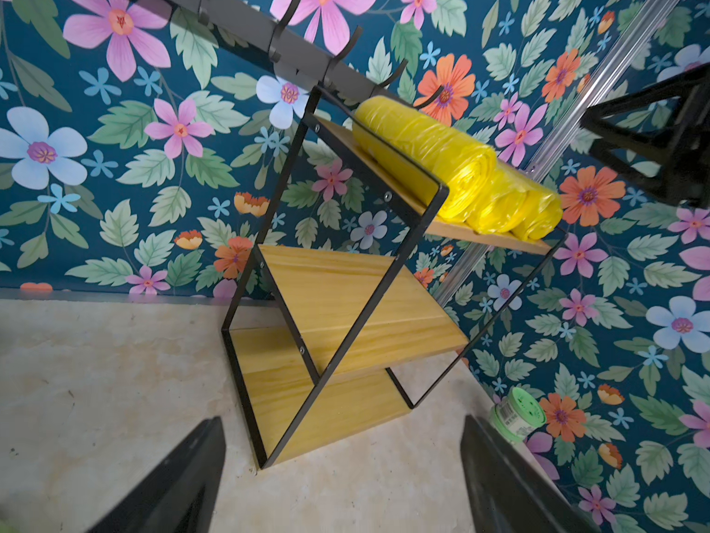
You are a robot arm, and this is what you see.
Quick one: in the hand's frame, is the yellow roll at (x=445, y=150) up or down from the tool line, and how far? [mm]
Up 52 millimetres.
If I'm looking through this camera, how far away is the yellow roll at (x=445, y=150)? [mm]
226 millimetres.
Is the yellow roll at (x=445, y=150) positioned to the left or right of the gripper in this frame?
Right.
